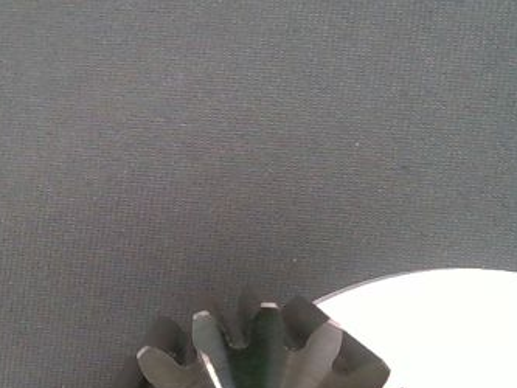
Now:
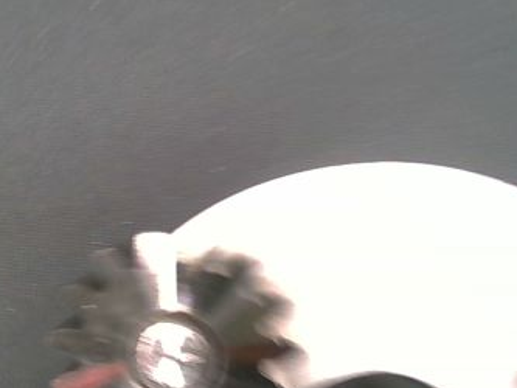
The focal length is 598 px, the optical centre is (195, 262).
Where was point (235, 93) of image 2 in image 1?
[326, 218]
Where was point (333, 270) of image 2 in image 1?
[424, 386]
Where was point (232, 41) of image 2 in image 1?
[322, 169]
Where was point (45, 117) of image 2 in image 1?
[149, 240]
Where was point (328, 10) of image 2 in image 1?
[411, 140]
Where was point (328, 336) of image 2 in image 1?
out of view
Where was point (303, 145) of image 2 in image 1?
[390, 264]
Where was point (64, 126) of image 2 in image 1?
[166, 249]
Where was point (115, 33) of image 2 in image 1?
[214, 163]
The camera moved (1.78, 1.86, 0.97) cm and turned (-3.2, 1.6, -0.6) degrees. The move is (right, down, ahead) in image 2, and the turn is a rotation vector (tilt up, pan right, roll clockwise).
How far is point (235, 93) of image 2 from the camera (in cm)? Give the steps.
In image 1: (326, 218)
Lens distortion: small
With the camera's turn undone = (326, 218) rotated by (3.2, -1.6, 0.6) degrees = (310, 186)
Parallax in y = 186 - 93 = 93 px
Pixels from centre = 186 - 262 = -76 px
Depth = (focal length * move down - pixels from centre * move ahead) / parallax = (598 * 1.86 - (-76) * 0.97) / 93 = (1112.28 - (-73.72)) / 93 = 1186 / 93 = 12.8 cm
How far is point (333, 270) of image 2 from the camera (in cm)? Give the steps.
In image 1: (424, 386)
Lens distortion: small
With the camera's turn undone = (424, 386) rotated by (3.2, -1.6, 0.6) degrees = (402, 353)
Parallax in y = 353 - 270 = 83 px
Pixels from centre = 353 - 262 = 91 px
Depth = (focal length * move down - pixels from centre * move ahead) / parallax = (598 * 1.86 - 91 * 0.97) / 83 = (1112.28 - 88.27) / 83 = 1024.01 / 83 = 12.3 cm
